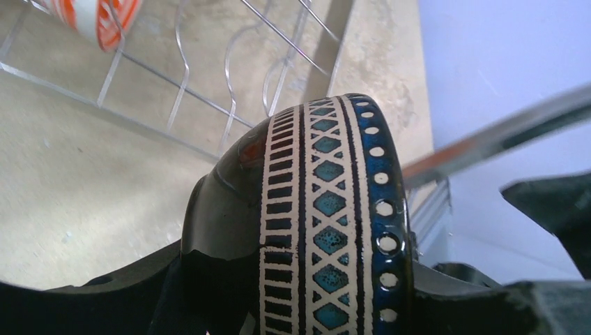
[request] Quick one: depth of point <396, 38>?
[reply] About 0.476 meters.
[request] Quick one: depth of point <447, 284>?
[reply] About 0.068 meters.
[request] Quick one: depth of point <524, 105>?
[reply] About 0.514 meters.
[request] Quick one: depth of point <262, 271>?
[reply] About 0.071 meters.
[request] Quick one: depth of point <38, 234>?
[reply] About 0.176 meters.
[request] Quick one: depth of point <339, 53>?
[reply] About 0.374 meters.
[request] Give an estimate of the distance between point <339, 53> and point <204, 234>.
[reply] About 0.338 meters.
